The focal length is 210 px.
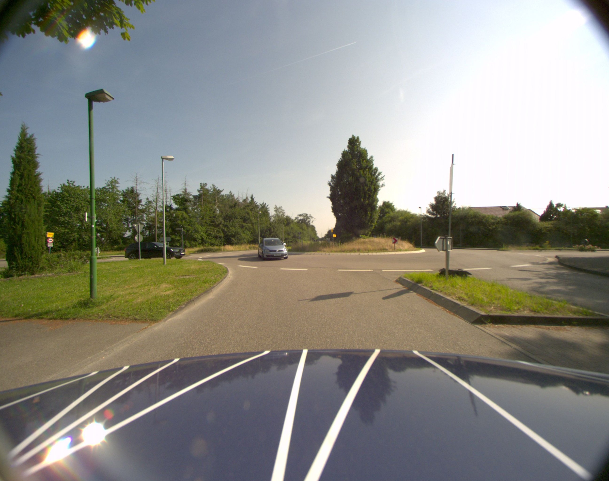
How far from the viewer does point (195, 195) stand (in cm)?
5185

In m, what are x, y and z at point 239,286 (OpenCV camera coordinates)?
(-2.40, 1.56, 7.74)

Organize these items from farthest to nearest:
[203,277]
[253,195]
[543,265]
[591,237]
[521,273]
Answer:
[253,195] > [591,237] > [543,265] > [521,273] > [203,277]

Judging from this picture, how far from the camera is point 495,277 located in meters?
8.70

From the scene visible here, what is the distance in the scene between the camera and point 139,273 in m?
9.92

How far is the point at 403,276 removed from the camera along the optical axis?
887 cm

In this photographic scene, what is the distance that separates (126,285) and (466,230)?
132 feet

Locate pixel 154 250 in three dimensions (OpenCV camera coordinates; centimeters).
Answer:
(-1275, 61, 1807)

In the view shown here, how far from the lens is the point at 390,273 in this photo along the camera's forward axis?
376 inches

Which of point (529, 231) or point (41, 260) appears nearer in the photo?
point (41, 260)

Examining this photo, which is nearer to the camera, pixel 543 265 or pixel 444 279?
pixel 444 279

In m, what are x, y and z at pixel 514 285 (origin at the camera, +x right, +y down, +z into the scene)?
(7.13, 1.46, 7.29)

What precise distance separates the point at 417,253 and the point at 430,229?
1954 centimetres

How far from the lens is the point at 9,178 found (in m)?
9.37

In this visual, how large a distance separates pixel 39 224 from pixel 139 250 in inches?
260

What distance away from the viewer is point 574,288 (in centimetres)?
690

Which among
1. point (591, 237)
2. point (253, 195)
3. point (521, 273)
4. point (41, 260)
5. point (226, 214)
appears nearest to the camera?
point (521, 273)

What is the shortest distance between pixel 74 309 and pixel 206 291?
2.81 meters

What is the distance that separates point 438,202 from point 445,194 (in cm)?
172

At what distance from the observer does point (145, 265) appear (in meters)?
13.6

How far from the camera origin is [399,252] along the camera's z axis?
18.5 m

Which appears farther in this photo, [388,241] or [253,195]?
[253,195]

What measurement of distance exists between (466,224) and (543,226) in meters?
10.9
